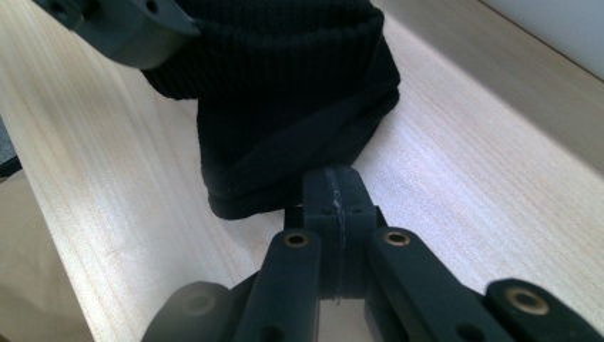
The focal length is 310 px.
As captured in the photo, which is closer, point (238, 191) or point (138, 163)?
point (238, 191)

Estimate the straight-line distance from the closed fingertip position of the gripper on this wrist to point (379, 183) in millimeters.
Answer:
21

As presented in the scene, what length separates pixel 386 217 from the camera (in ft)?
0.370

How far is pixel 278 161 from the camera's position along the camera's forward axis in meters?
0.084

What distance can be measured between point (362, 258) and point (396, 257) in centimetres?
1.2

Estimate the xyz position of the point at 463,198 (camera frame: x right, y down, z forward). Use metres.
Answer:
(0.058, 0.010, 0.110)

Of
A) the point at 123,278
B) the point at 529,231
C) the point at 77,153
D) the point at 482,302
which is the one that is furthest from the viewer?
the point at 77,153

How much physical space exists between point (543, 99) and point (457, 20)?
4.6 cm

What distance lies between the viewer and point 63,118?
0.497 feet

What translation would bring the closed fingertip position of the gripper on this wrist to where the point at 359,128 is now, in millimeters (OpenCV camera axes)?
(9, -19, -17)

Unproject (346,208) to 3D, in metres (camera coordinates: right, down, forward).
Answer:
(0.009, 0.008, 0.063)

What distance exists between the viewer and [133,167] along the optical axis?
5.39 inches

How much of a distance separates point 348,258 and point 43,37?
206 mm

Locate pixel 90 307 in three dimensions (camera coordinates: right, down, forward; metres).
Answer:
(-0.084, 0.055, 0.123)

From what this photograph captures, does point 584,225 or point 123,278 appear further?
point 123,278

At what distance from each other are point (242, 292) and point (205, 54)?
6.5 centimetres

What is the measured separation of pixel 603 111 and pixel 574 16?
0.117 feet

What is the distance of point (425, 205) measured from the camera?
11.1 cm

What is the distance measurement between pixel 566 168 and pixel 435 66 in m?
0.059

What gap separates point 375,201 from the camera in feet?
0.377

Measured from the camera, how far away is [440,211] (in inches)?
4.33

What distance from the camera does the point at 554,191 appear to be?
4.15 inches

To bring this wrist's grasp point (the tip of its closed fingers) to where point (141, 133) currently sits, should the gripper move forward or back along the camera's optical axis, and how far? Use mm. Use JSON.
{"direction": "forward", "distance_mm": 29}

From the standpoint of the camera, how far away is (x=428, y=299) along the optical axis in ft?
0.141

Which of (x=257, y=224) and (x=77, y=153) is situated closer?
(x=257, y=224)

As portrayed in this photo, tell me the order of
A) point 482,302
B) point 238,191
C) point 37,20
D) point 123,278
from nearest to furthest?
point 482,302 < point 238,191 < point 123,278 < point 37,20

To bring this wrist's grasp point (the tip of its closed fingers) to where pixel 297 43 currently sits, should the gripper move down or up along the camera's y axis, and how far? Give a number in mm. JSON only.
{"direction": "up", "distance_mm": 39}
